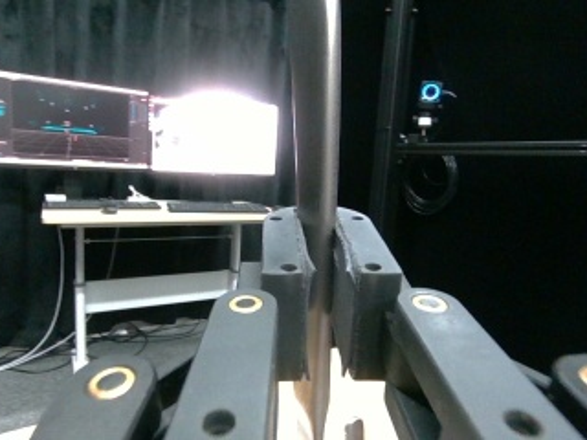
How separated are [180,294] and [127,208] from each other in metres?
0.55

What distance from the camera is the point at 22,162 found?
1.53 meters

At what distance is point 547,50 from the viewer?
1.17 meters

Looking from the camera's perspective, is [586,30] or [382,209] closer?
[586,30]

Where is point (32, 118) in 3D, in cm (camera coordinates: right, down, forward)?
(-104.8, -40.9, 152.7)

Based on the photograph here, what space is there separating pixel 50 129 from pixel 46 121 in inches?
1.23

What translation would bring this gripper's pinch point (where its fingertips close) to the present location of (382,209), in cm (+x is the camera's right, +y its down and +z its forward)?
(33.8, -4.6, 145.1)

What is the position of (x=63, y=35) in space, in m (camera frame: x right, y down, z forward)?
(-1.046, -0.838, 1.736)

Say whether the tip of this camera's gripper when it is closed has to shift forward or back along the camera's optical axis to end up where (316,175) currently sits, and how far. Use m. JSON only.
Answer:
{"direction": "back", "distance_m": 0.024}

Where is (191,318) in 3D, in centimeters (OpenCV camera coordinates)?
(-59.6, 57.3, 228.8)

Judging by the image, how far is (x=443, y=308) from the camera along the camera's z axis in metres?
0.07

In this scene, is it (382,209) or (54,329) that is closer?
(382,209)

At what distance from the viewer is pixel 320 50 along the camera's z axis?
8.1 cm

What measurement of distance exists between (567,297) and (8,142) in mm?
1980

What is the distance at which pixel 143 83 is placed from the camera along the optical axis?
1.92 metres

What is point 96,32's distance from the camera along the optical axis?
179.7 centimetres

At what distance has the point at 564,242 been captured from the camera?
3.737 ft

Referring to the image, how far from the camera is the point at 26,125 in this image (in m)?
1.52

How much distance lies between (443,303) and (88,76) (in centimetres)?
210.2

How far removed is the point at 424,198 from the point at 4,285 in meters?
1.86

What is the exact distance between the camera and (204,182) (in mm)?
2101

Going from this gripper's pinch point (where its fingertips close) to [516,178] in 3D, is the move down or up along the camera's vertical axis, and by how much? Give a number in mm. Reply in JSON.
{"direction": "up", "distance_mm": 134}

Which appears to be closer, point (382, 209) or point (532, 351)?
point (532, 351)

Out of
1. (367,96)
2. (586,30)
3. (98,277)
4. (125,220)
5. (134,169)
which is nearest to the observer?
(586,30)

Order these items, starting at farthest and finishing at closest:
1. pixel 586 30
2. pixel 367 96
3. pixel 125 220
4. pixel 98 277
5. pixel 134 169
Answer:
pixel 98 277 → pixel 134 169 → pixel 367 96 → pixel 125 220 → pixel 586 30

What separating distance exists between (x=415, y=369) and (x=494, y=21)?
1540 millimetres

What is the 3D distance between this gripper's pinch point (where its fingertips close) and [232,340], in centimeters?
5.6
